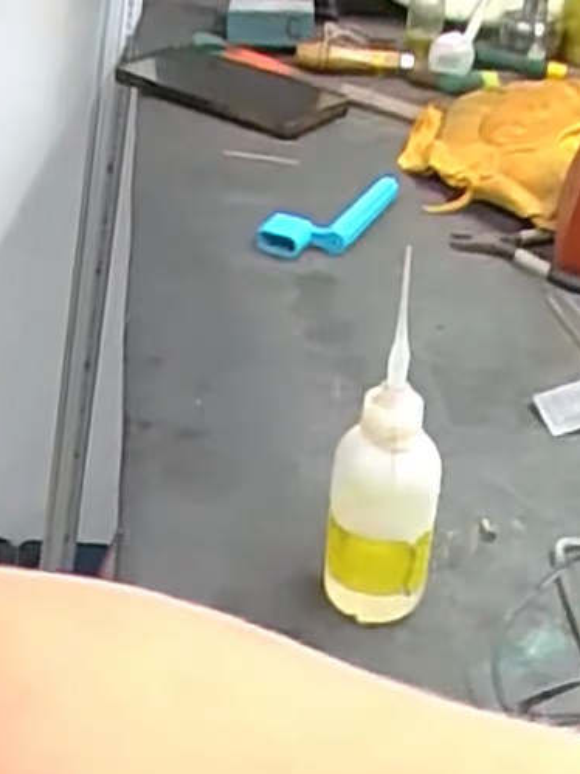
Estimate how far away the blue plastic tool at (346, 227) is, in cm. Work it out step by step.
Edges: (255, 241), (398, 193)
Real size across the view ~ 8.8 cm
Apparent size = sqrt((398 - 255)**2 + (241 - 193)**2) = 151 px
Focal length ~ 1110 px
Distance = focal length * real size / apparent size = 1110 * 8.8 / 151 = 64.7 cm
